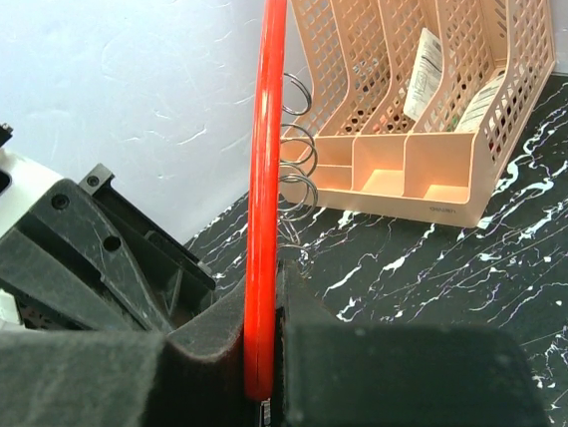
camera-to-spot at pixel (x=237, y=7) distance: 67 centimetres
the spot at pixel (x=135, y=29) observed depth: 63 centimetres
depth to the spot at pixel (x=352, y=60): 63 centimetres
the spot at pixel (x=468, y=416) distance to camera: 3 centimetres
